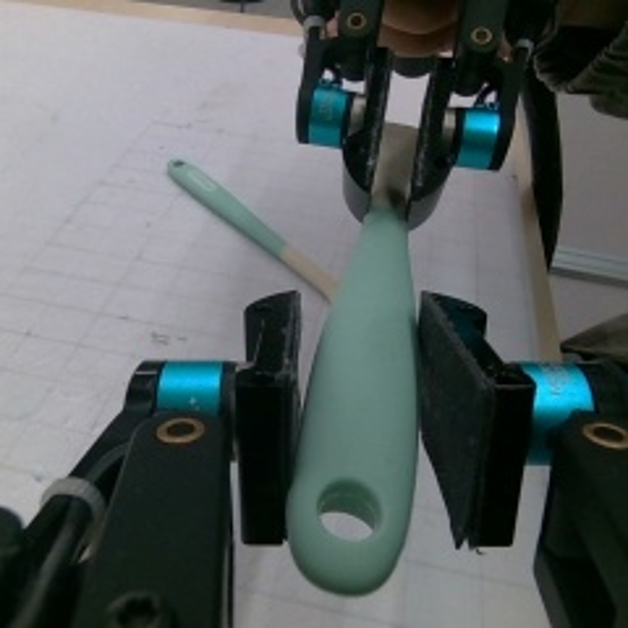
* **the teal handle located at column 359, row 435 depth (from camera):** 3 inches
